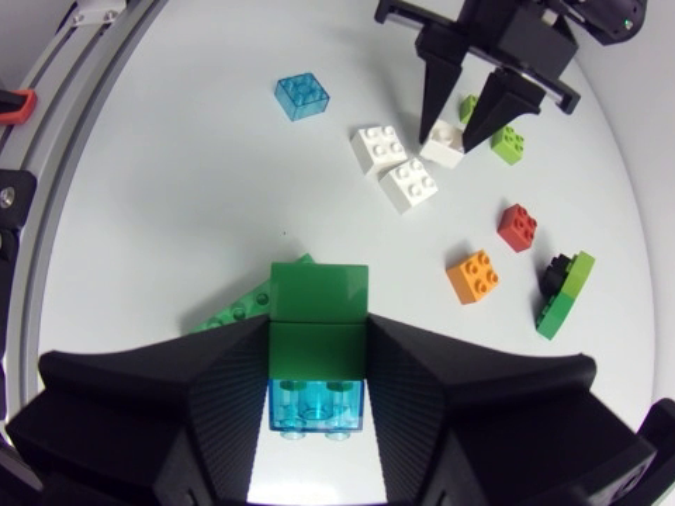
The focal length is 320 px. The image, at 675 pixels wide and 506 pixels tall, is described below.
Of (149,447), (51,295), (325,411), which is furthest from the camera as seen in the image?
(51,295)

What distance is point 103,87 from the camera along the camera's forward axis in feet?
0.588

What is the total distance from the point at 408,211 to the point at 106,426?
236mm

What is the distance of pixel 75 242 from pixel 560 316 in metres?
0.389

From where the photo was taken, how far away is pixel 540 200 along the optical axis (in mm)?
309

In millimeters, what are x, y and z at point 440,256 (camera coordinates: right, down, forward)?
(82, 3, 244)

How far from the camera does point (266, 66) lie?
24.3 centimetres

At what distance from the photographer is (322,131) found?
241 millimetres

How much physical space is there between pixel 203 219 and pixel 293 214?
0.201 ft

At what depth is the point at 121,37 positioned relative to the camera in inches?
6.98

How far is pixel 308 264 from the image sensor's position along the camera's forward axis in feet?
0.366

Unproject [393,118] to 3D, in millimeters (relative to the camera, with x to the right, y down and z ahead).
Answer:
(51, -120, 267)

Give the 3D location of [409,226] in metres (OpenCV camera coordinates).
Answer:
(0.056, -0.020, 0.242)

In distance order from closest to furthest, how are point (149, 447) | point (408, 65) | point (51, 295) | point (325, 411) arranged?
point (149, 447) < point (325, 411) < point (51, 295) < point (408, 65)

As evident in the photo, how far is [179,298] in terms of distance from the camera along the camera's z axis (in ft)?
0.588

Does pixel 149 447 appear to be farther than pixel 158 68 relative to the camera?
No

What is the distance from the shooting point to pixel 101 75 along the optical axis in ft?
0.558

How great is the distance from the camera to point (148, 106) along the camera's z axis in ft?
0.661

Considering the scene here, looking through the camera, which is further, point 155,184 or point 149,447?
point 155,184

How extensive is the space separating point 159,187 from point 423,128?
0.196 m

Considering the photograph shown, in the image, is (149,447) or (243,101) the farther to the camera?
(243,101)

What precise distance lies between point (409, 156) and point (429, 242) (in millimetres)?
77

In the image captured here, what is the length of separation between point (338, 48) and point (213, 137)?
0.542 feet
